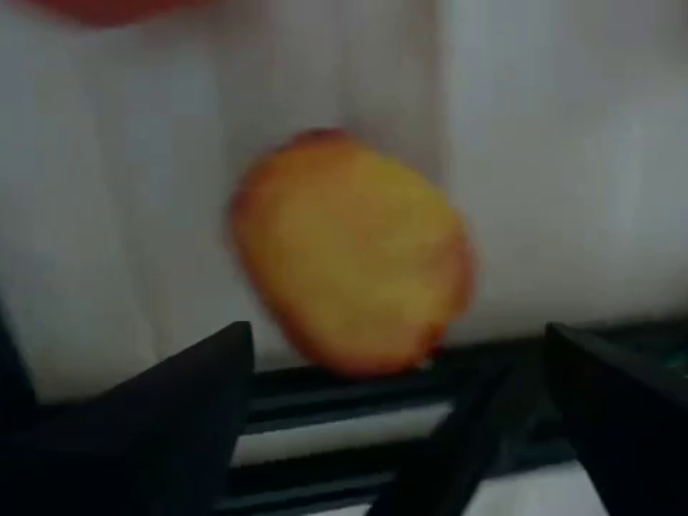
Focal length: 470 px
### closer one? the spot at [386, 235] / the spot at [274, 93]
the spot at [386, 235]

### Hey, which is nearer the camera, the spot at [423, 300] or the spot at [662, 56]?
the spot at [423, 300]

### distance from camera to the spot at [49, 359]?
0.208 m

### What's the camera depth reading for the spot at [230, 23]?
0.169 m

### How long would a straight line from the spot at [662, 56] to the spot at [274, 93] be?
0.160 m

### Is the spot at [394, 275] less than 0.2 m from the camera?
yes

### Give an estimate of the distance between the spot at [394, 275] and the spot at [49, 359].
0.165 m

